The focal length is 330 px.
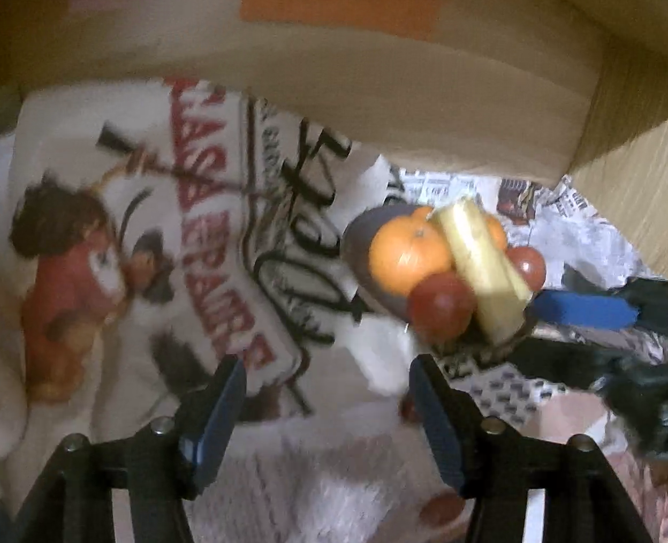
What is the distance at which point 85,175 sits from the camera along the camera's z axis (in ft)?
0.547

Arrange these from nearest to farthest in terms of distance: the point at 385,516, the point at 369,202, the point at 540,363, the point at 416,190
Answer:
the point at 540,363
the point at 385,516
the point at 369,202
the point at 416,190

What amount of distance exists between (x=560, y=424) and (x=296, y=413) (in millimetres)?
193

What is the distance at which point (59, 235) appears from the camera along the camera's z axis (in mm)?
169

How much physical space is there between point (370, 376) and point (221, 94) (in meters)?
0.211

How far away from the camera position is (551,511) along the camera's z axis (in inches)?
1.90

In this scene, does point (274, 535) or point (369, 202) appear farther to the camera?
point (369, 202)

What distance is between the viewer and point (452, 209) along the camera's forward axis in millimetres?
215

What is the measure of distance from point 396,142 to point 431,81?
0.086m

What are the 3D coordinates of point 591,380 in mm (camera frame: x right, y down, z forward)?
(93, 39, 87)

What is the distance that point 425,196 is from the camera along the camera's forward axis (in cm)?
40.2

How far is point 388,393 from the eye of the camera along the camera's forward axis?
0.657 feet

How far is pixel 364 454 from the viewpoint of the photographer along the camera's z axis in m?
0.167

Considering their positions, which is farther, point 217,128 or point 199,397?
point 217,128

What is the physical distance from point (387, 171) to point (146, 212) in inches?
9.79

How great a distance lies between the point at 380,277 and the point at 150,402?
0.180m

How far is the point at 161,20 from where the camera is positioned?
8.13 inches

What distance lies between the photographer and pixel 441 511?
134mm

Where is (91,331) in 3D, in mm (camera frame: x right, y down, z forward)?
(-176, 43, 189)

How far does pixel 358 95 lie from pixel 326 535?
0.374 m

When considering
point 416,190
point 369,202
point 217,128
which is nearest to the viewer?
point 217,128

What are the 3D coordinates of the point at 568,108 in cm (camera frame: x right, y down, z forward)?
(35.9, -25.0, 36.3)
